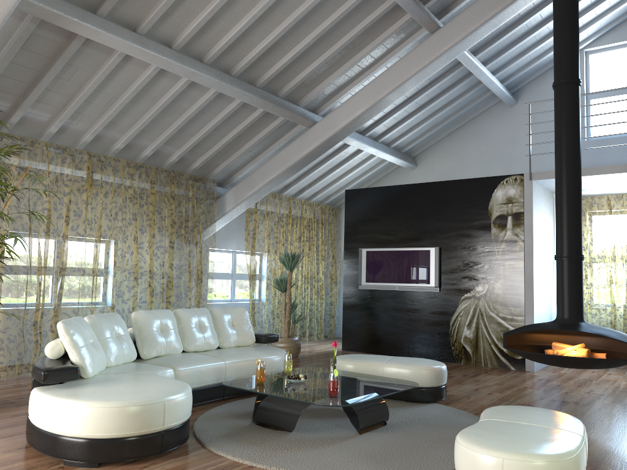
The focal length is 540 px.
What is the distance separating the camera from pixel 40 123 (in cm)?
595

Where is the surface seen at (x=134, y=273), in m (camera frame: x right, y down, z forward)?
(-4.94, 1.06, 14.98)

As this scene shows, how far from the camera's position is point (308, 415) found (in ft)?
14.4

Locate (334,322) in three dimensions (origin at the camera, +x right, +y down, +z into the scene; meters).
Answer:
(0.86, 3.65, 22.69)

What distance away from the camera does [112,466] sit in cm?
315

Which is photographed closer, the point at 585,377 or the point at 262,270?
the point at 585,377

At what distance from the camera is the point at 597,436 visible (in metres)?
4.03

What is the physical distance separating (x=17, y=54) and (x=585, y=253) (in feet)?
39.7

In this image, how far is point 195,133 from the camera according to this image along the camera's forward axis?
23.3 feet

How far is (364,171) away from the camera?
32.9 ft

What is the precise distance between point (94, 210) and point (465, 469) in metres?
10.3

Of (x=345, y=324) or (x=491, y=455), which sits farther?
(x=345, y=324)

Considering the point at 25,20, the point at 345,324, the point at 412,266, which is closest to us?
the point at 25,20

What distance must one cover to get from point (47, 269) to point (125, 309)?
5.51 feet

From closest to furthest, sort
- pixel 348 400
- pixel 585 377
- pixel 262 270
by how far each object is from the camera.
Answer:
pixel 348 400 < pixel 585 377 < pixel 262 270

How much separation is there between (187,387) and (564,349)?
3347 millimetres

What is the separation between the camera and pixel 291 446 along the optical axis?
3551 millimetres

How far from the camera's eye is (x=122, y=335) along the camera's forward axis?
451cm

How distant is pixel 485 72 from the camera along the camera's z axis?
7.78m

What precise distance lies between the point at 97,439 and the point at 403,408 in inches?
102

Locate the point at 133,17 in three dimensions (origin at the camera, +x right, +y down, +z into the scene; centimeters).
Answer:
(-169, -204, 509)

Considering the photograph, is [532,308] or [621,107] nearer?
[532,308]

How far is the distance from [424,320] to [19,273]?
7.52 metres
